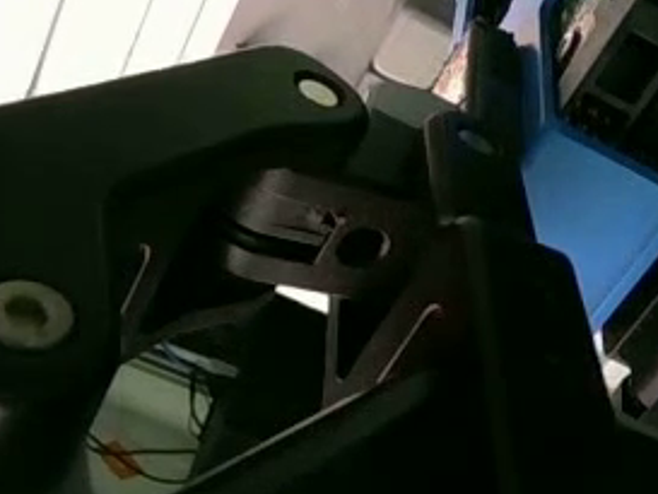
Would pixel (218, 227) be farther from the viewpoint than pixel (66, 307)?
yes

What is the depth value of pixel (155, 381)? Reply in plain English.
I'd estimate 1570 millimetres.

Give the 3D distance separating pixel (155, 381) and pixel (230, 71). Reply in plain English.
About 1502 millimetres, straight-line.

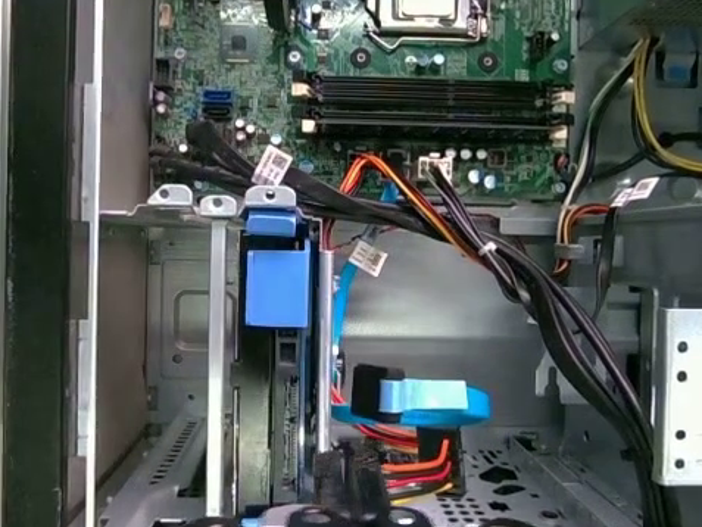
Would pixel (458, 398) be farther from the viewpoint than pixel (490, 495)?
no

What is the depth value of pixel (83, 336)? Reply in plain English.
I'd estimate 182 millimetres.

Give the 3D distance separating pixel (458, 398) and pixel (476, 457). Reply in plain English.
About 195 millimetres, straight-line.

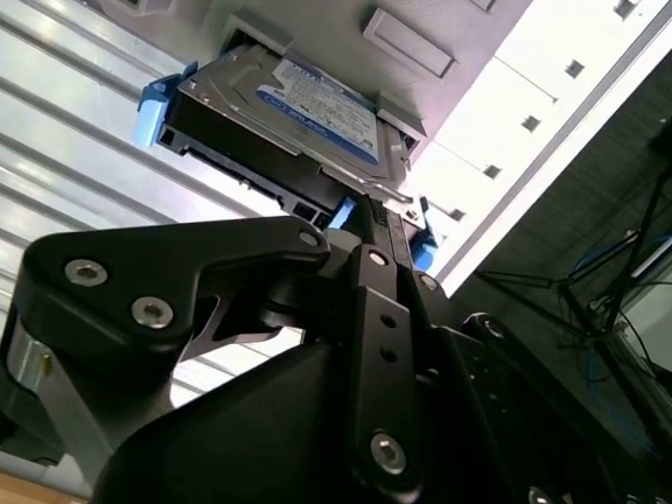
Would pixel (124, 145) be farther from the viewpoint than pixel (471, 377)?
yes

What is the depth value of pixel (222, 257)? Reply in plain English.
I'd estimate 92 millimetres.

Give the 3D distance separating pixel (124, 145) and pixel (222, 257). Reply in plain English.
About 274 millimetres, straight-line.

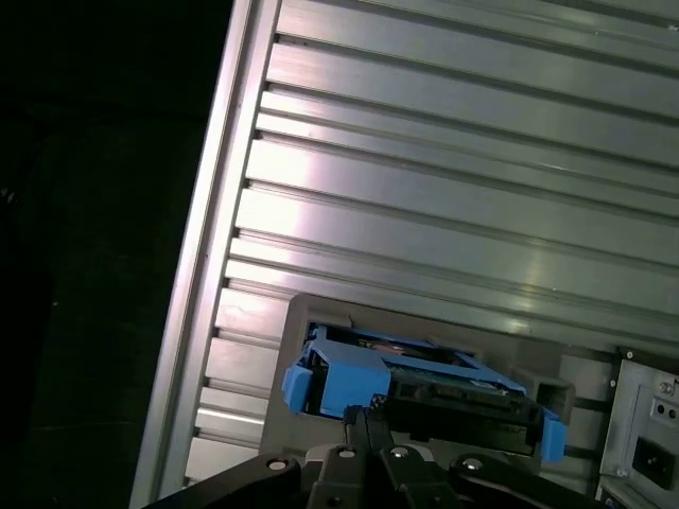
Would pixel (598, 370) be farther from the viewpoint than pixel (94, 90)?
no

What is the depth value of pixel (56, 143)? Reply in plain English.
I'd estimate 1131 millimetres.

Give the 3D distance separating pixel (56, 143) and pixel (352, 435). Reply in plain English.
About 1316 millimetres, straight-line.

